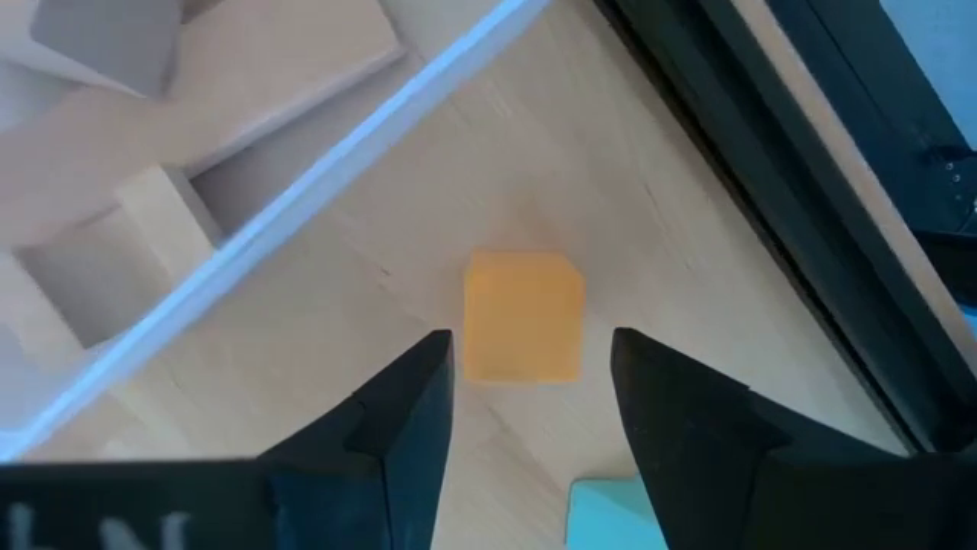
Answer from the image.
If the plain wood block at pixel (99, 43) and the teal block at pixel (612, 521) swapped places, would the plain wood block at pixel (99, 43) end up closer to the camera than it is now?
=> no
Listing them left to right as the camera sees them, which should I name first, the plain wood block at pixel (99, 43) or the small orange wooden block at pixel (524, 284)?
=> the plain wood block
After the wrist spins the camera 360 degrees about its viewing axis, where does the plain wood block at pixel (99, 43) appear, right or left?
=> left
If a photographer sorted just the plain wood block at pixel (99, 43) and the teal block at pixel (612, 521) into near and far layers, would the teal block at pixel (612, 521) go in the foreground or the background?
=> the background
